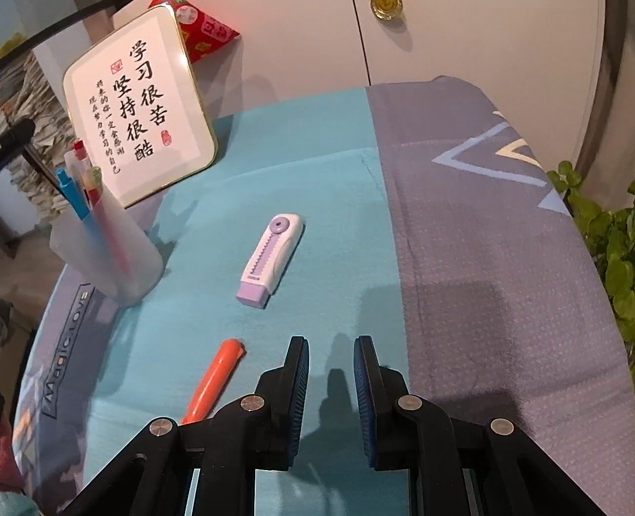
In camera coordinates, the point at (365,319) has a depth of 179mm.
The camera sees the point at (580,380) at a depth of 113mm.
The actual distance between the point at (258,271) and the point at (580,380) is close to 217mm.
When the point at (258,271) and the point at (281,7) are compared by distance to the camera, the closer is the point at (258,271).
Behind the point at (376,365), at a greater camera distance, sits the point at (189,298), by 128mm.
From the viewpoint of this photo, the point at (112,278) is 211mm away.
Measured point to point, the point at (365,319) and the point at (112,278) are 203mm apart.
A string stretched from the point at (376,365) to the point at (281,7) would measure 602mm.
